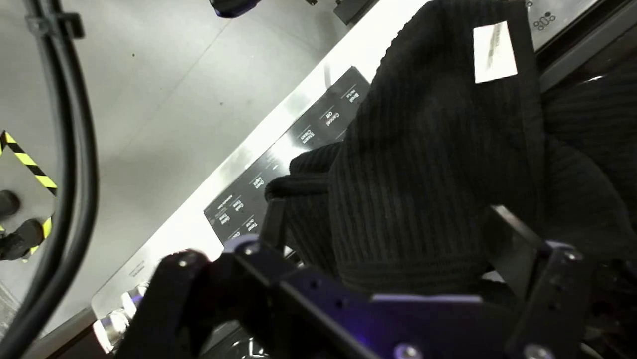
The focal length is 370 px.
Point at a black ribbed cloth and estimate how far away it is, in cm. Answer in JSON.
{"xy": [423, 174], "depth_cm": 24.8}
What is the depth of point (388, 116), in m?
0.26
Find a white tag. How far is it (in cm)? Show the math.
Pixel: (494, 52)
Opposite edges: (485, 26), (497, 79)
Apparent span = sqrt((497 - 485)^2 + (79 - 26)^2) = 54 px
Actual span ≈ 3.9 cm
Distance = focal length * actual span / apparent span = 370 * 3.9 / 54 = 26.7 cm
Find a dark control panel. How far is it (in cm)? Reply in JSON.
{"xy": [318, 121], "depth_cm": 37.8}
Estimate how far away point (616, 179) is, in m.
0.26
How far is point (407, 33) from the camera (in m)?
0.28
